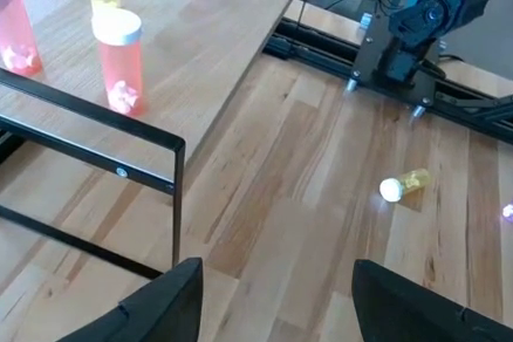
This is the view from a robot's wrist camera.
If a robot asked for the rightmost of the red-pink bottle near x=7, y=19 and the white cap near x=116, y=22 picked the red-pink bottle near x=7, y=19, did it make a mistake?
yes

Which of the red-pink bottle near x=7, y=19 or the white cap near x=116, y=22 could be slid right, as the camera sees it, without getting any closer to the other?
the white cap

